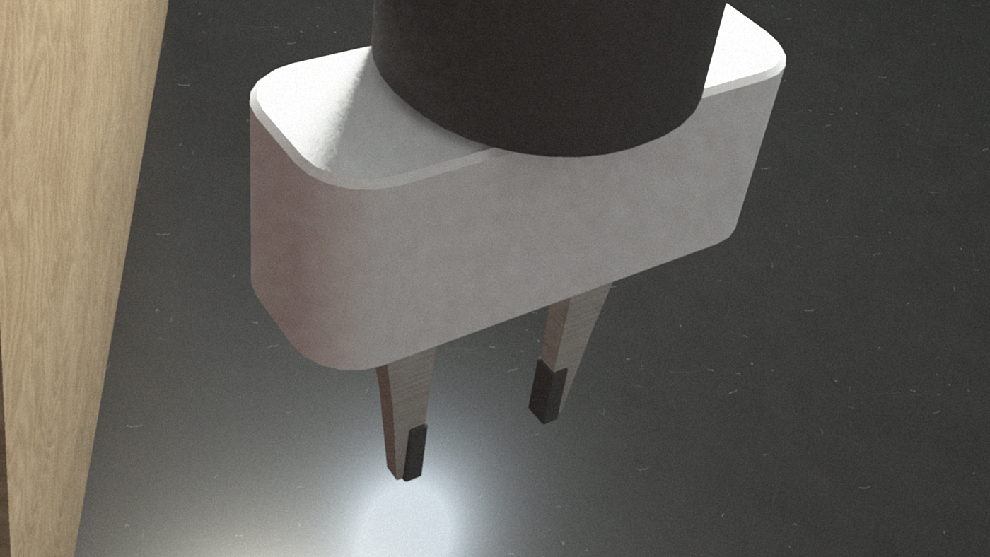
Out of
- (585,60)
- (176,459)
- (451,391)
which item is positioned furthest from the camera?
(451,391)

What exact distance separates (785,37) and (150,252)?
1.137 m

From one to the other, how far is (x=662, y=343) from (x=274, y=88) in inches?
51.67

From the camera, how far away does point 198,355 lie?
1369 mm

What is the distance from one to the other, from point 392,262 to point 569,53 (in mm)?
57

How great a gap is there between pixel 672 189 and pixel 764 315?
1.361 meters

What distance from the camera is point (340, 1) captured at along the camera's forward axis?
1863mm

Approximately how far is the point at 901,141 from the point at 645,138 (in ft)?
5.962

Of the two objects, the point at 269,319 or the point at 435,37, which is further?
the point at 269,319

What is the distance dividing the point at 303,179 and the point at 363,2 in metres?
1.675

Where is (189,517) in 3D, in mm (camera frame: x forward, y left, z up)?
(1236, 295, -230)

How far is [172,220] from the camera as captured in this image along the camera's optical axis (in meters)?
1.492

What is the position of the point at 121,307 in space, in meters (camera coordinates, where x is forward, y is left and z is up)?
(1.388, 0.403, -0.031)

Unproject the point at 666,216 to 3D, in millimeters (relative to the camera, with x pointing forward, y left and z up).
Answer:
(309, -41, 15)

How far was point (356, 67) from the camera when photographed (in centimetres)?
27.8

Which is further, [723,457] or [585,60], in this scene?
[723,457]

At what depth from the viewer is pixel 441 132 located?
26.3cm

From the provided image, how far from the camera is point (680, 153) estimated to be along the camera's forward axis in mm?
296

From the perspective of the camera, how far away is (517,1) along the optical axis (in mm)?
236

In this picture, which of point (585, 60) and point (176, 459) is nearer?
point (585, 60)

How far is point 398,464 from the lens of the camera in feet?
1.138

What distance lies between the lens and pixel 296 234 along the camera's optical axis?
262 millimetres

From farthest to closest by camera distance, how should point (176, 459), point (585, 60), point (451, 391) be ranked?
point (451, 391), point (176, 459), point (585, 60)
